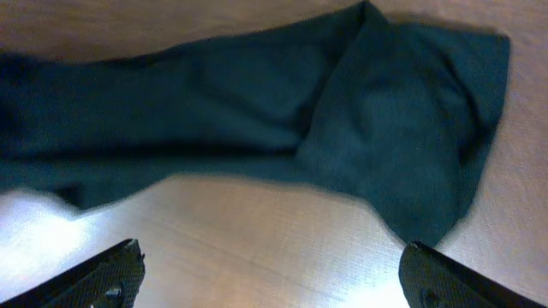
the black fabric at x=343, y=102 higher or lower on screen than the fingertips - higher
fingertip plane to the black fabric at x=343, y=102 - 11.9 centimetres
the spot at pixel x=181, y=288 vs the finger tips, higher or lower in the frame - lower
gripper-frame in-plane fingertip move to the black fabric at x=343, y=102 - right by 5.0 centimetres, up by 2.3 centimetres
